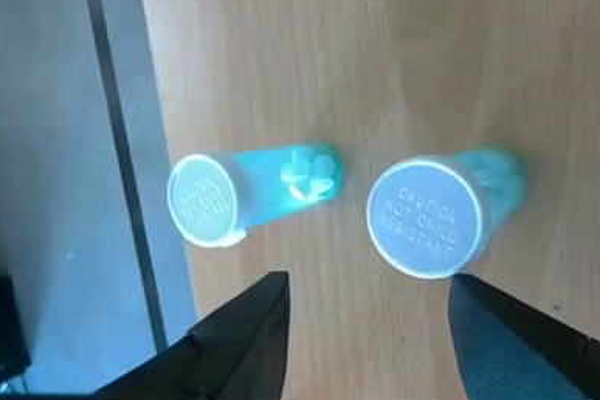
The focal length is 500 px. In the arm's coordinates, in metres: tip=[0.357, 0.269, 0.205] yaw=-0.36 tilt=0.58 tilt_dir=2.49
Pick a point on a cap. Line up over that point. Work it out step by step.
Cap: at (203, 182)
Spot straight below the gripper: (470, 237)
Error right in the image ≈ -0.055 m
Error up in the image ≈ 0.022 m
Image right, in the arm's axes = (cos(yaw), sin(yaw)) = (cos(-0.36), sin(-0.36)) = (0.936, -0.352)
Image up, in the arm's axes = (-sin(yaw), cos(yaw)) = (0.352, 0.936)
Move = error right · image right + error up · image up = -0.055 · (0.936, -0.352) + 0.022 · (0.352, 0.936) = (-0.044, 0.040) m
Target = tip + move = (0.357, 0.269) + (-0.044, 0.040) = (0.313, 0.309) m
Length of the move = √((-0.044)² + 0.040²) = 0.059 m
Lined up already (within 0.02 m)? 0.059 ≥ 0.02, so no
